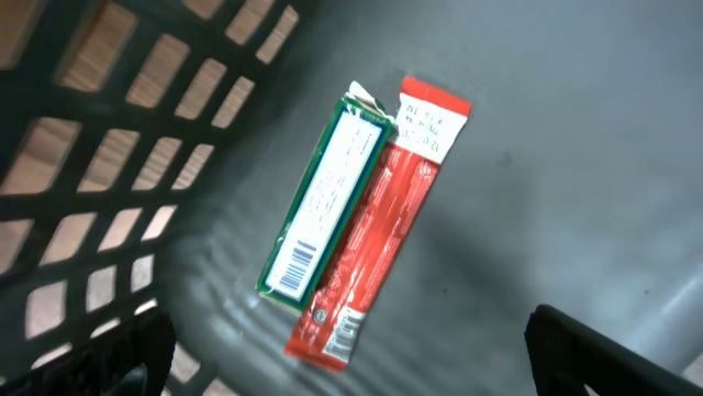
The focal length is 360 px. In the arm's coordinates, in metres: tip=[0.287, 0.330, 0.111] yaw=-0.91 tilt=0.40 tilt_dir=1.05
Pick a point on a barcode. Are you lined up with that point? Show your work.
Barcode: at (341, 344)
Spot straight below the gripper: (377, 251)
Offset right in the picture: about -0.019 m
Offset up in the picture: about -0.052 m
Picture right, in the arm's axes = (cos(yaw), sin(yaw)) = (cos(-0.91), sin(-0.91)) = (0.614, -0.790)
Picture up, in the arm's axes = (-sin(yaw), cos(yaw)) = (0.790, 0.614)
Move = offset right * picture right + offset up * picture up = -0.019 * (0.614, -0.790) + (-0.052) * (0.790, 0.614) = (-0.053, -0.017) m
Goal = tip + move = (0.287, 0.330) + (-0.053, -0.017) = (0.234, 0.313) m
Length of the move = sqrt((-0.053)^2 + (-0.017)^2) = 0.056 m
Lined up (within 0.02 m)? 0.056 >= 0.02, so no
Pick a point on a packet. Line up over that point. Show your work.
Packet: at (433, 114)
Spot straight below the gripper: (377, 251)
Offset right in the picture: about 0.025 m
Offset up in the picture: about 0.067 m
Picture right, in the arm's axes = (cos(yaw), sin(yaw)) = (cos(-0.91), sin(-0.91)) = (0.614, -0.790)
Picture up, in the arm's axes = (-sin(yaw), cos(yaw)) = (0.790, 0.614)
Move = offset right * picture right + offset up * picture up = 0.025 * (0.614, -0.790) + 0.067 * (0.790, 0.614) = (0.068, 0.021) m
Goal = tip + move = (0.287, 0.330) + (0.068, 0.021) = (0.355, 0.351) m
Length of the move = sqrt(0.068^2 + 0.021^2) = 0.071 m
Lined up before moving (within 0.02 m)? 0.071 >= 0.02, so no
